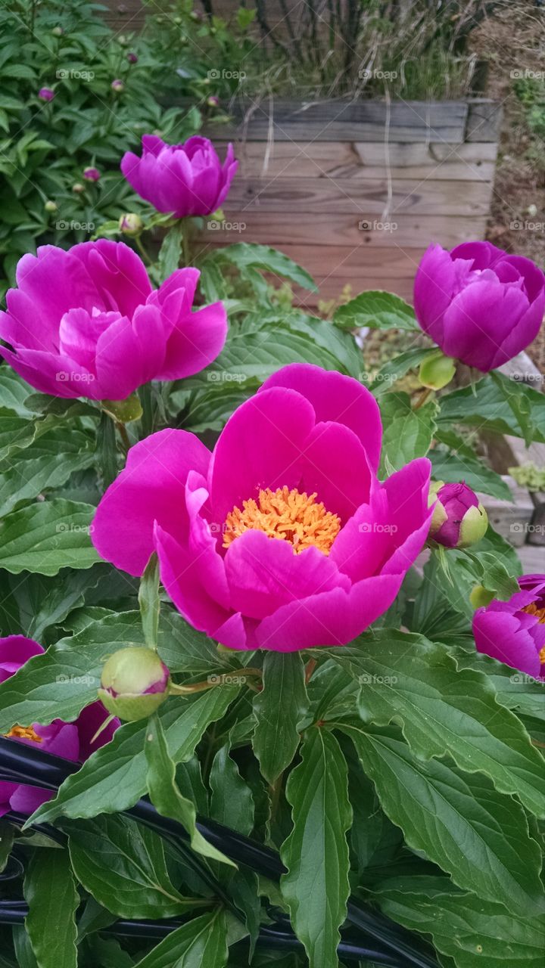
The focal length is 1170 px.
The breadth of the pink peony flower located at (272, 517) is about 5.4 in.
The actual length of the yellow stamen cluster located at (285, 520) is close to 2.0 in.
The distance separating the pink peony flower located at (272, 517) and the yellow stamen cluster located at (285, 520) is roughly 0.2 in.
